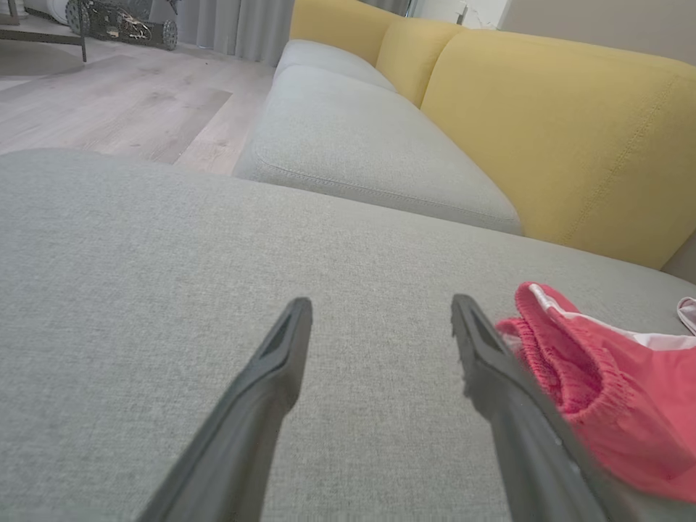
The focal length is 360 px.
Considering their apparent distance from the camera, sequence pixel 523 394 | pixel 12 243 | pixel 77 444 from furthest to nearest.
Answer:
pixel 12 243 > pixel 77 444 > pixel 523 394

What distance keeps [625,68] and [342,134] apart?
1.752ft

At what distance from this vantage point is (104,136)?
1.301 meters

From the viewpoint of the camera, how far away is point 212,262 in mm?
274

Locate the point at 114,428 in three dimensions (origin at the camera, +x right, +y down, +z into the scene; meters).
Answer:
(-0.108, 0.078, 0.167)

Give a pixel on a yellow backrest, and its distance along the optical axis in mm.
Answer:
[582, 138], 638 mm

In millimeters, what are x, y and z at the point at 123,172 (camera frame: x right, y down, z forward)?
(-226, -90, 378)

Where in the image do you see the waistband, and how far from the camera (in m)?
[568,362], 0.196 m

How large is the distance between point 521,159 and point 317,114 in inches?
18.85

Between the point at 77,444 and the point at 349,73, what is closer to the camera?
the point at 77,444

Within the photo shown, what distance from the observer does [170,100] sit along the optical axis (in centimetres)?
181.1

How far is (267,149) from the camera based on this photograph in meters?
0.623

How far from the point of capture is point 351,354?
9.01 inches

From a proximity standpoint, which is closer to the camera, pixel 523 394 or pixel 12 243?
pixel 523 394

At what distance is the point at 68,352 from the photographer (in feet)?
0.632

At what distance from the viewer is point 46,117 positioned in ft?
4.289

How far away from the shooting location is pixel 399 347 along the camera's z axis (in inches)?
9.56

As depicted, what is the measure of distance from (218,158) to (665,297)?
1.400 meters

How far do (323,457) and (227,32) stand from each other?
12.613 ft
